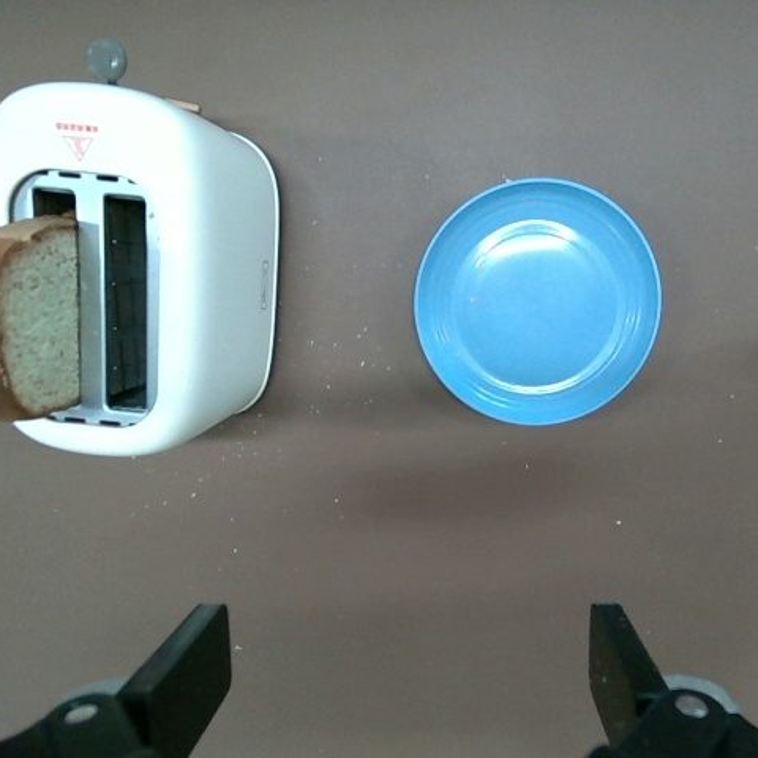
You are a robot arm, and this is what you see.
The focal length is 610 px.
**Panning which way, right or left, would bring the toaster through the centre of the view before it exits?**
left

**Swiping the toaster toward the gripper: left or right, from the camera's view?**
right

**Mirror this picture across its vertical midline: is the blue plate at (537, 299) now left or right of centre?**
left

